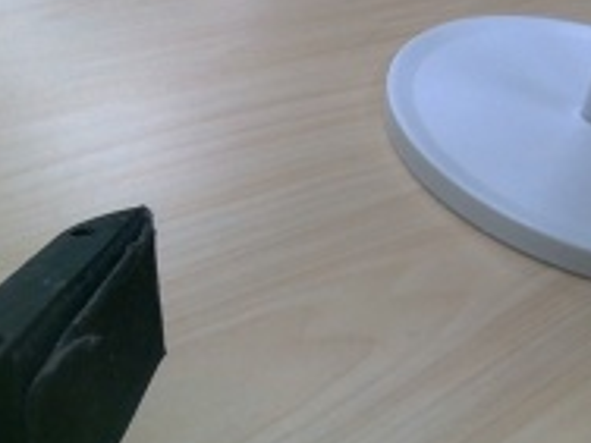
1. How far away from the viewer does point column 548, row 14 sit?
~43.0 cm
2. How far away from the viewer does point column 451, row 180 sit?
~27.0 cm
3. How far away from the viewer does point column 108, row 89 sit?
~32.0 cm
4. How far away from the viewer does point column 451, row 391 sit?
~20.9 cm
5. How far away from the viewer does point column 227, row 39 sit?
~36.3 cm
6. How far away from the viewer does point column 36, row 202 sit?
~26.0 cm
